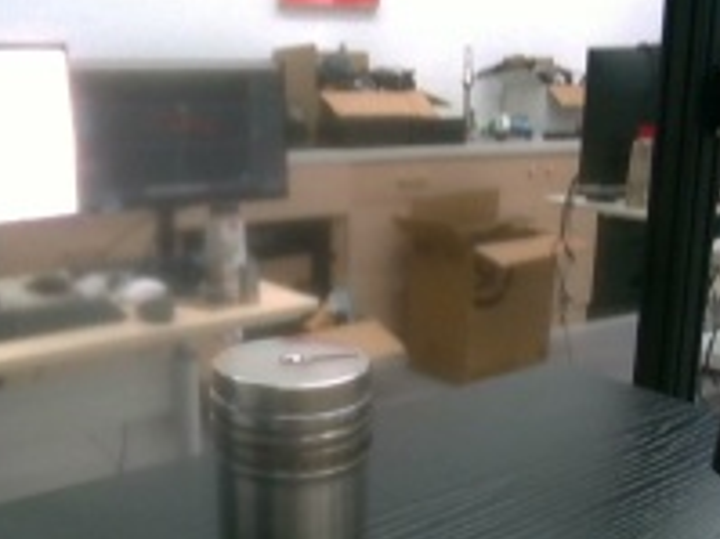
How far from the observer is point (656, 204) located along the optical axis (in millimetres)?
1456

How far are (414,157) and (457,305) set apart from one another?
580mm

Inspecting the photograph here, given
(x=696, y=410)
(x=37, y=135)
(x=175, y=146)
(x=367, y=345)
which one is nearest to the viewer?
(x=696, y=410)

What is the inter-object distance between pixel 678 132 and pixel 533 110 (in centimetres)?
227.9

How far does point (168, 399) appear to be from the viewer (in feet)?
6.027

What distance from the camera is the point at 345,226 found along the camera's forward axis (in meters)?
2.859

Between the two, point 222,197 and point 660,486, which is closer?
point 660,486

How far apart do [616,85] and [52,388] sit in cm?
160.5

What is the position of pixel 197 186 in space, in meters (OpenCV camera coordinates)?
(-0.371, -0.188, 1.754)

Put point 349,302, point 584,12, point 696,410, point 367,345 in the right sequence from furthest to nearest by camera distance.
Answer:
1. point 584,12
2. point 349,302
3. point 367,345
4. point 696,410

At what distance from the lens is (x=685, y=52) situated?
53.33 inches

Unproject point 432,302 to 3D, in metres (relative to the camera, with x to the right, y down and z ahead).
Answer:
(0.251, 0.119, 2.908)

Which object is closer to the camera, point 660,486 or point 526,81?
point 660,486

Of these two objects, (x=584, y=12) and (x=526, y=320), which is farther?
(x=584, y=12)

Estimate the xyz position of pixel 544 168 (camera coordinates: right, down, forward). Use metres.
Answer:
(0.740, -0.413, 3.360)

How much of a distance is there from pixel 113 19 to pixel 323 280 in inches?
48.25

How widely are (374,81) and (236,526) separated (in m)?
3.159

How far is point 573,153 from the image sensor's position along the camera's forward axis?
3440 millimetres

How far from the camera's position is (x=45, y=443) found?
1.585 m

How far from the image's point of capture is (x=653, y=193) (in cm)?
145.9

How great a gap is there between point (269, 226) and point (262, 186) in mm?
868

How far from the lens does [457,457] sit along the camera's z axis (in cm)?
33.4

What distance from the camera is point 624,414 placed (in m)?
0.387
